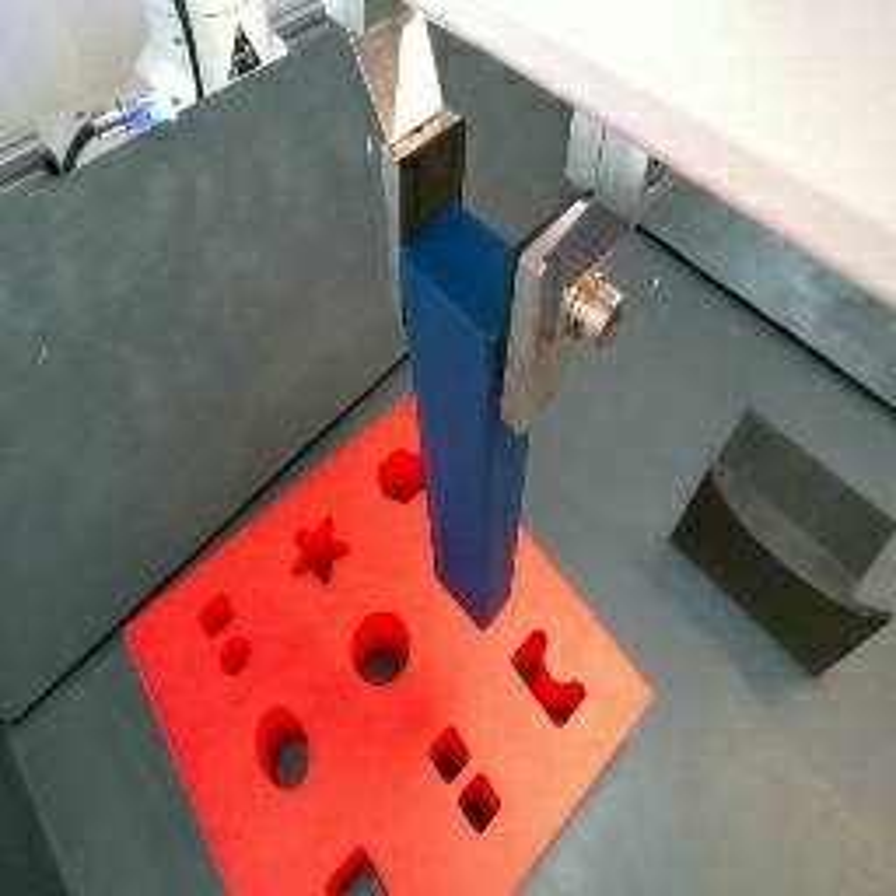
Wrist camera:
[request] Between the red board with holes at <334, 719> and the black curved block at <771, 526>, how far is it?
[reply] 343 mm.
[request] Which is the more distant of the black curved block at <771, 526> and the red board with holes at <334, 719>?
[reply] The black curved block.
